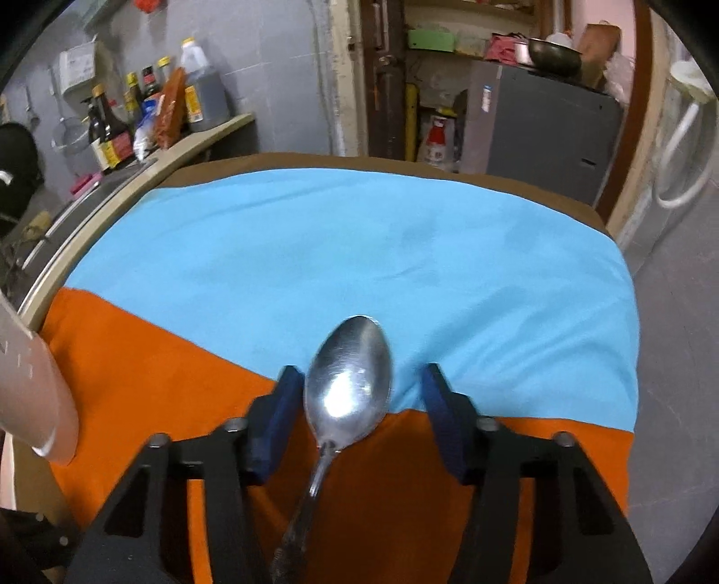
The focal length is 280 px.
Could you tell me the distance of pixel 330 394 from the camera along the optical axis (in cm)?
9.6

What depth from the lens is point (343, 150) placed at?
567mm

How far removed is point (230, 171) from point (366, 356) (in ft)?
0.741

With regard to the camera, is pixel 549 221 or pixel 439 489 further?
pixel 549 221

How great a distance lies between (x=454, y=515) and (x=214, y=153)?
2.378ft

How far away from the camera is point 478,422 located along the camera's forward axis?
75 millimetres

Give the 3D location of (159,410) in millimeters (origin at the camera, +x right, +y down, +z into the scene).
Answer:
(-102, 57, 108)

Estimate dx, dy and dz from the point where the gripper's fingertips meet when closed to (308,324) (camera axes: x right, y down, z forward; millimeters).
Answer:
(-25, -25, 5)

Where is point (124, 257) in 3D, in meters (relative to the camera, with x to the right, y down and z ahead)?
(-0.200, -0.037, 0.173)

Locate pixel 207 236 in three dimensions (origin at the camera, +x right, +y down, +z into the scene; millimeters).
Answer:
(-103, -44, 168)

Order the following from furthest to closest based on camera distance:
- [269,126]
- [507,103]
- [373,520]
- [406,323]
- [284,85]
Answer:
[507,103], [269,126], [284,85], [406,323], [373,520]

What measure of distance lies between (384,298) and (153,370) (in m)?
0.135

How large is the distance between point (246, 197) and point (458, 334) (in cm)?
16.9

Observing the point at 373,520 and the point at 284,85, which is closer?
the point at 373,520

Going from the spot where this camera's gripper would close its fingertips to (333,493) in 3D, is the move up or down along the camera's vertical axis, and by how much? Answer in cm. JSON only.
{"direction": "down", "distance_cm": 4.0}

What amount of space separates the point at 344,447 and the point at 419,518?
4.3 cm

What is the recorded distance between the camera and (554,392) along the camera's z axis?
10.2 cm

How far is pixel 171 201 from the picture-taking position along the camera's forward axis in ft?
0.679

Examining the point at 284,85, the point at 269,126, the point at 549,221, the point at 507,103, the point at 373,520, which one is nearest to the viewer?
the point at 373,520

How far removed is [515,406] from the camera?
102 mm

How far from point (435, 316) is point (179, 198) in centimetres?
24.0

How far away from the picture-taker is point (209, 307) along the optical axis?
14.3cm

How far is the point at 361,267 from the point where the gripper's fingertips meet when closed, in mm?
57

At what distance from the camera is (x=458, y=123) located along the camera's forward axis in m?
1.182

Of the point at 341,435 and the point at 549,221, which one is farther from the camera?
the point at 549,221

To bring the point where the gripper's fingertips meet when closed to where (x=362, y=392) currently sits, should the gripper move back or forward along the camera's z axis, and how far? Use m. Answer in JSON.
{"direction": "back", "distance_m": 0.033}

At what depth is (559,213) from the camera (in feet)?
0.507
